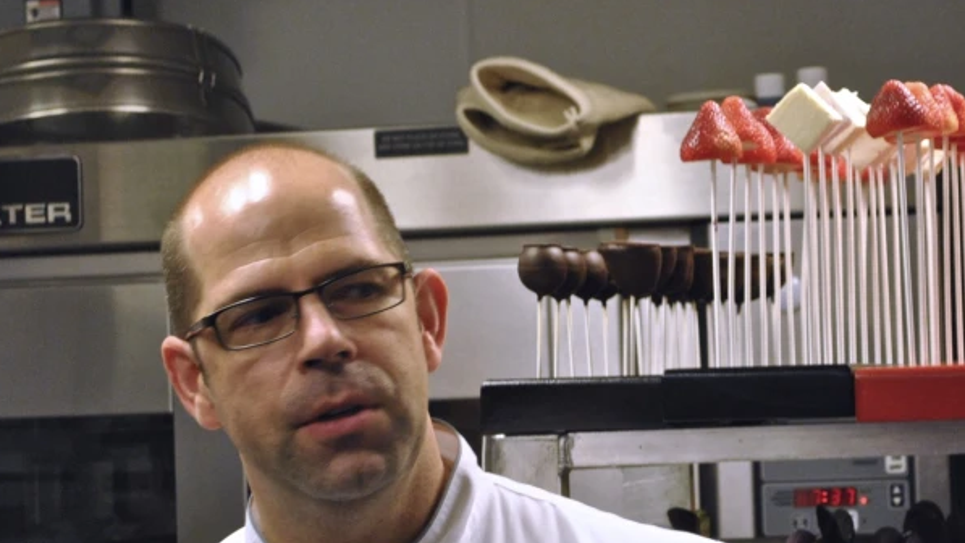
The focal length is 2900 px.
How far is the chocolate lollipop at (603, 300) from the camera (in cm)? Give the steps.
Opposite edges: (597, 250), (603, 374)
Actual size ≈ 8.1 cm
Size in pixels = sqrt((603 - 597)^2 + (374 - 250)^2) = 124 px
Distance from the camera = focal length * actual size / size in pixels = 2900 * 8.1 / 124 = 189.4 cm
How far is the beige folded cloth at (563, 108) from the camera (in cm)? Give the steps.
Opposite edges: (478, 61), (645, 113)
Actual size ≈ 14.7 cm
Size in pixels = sqrt((645 - 478)^2 + (113 - 61)^2) = 175 px
Distance from the camera = focal length * actual size / size in pixels = 2900 * 14.7 / 175 = 243.6 cm
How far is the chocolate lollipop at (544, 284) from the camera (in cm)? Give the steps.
Opposite edges: (542, 244), (542, 377)
Actual size ≈ 8.5 cm
Size in pixels = 377 - 244 = 133 px
Distance from the camera = focal length * actual size / size in pixels = 2900 * 8.5 / 133 = 185.3 cm
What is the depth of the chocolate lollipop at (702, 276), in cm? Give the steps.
Opposite edges: (701, 248), (701, 305)
Actual size ≈ 3.8 cm
Size in pixels = 305 - 248 = 57 px
Distance from the camera = focal length * actual size / size in pixels = 2900 * 3.8 / 57 = 193.3 cm
